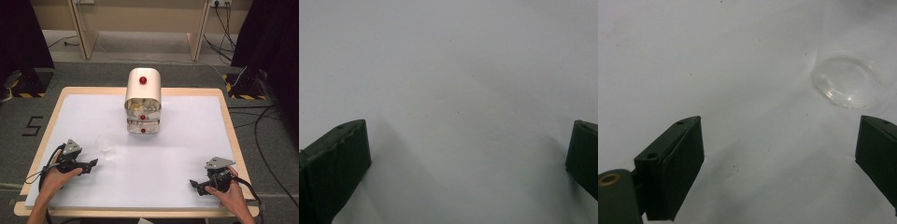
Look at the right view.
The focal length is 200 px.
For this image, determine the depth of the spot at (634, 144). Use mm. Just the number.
124

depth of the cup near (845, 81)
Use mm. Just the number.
137

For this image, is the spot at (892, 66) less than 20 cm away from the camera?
Yes

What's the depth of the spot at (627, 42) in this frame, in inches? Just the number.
6.8

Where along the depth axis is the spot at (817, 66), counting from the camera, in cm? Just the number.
14.6

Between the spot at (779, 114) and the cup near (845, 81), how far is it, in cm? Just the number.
5.5

